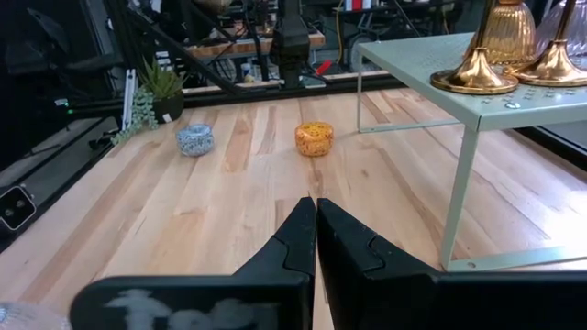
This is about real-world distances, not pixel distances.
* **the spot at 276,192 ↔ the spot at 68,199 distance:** 30.5 cm
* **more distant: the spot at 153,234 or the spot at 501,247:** the spot at 153,234
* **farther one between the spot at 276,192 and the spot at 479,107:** the spot at 276,192
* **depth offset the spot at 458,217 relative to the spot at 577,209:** -8.6 cm
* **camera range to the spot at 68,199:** 43.0 cm
